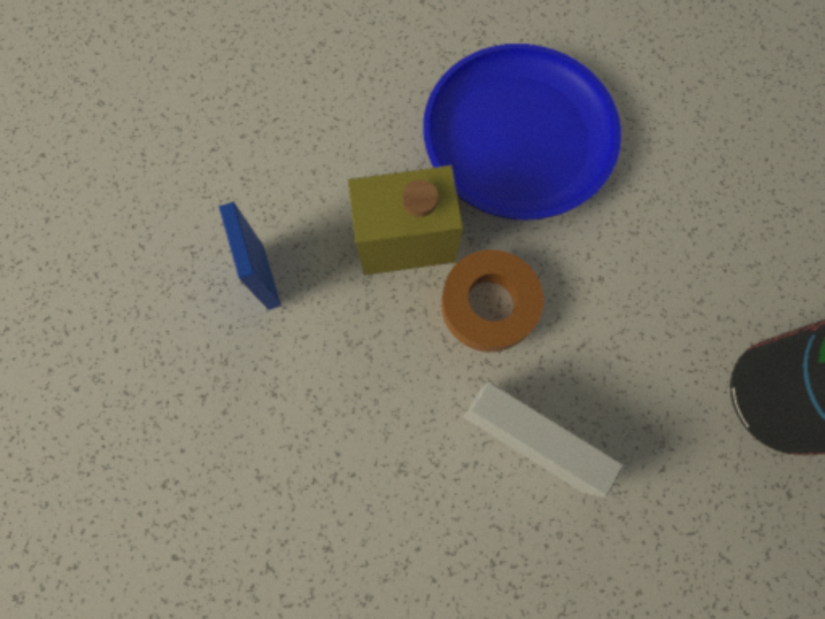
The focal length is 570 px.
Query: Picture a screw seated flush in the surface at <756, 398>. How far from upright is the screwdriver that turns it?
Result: 90 degrees
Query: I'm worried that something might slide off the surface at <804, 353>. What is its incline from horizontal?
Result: 90 degrees
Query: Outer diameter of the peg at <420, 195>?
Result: 0.02 m
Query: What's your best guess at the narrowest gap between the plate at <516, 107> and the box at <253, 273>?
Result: 0.13 m
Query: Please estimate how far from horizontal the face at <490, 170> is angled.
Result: 0 degrees
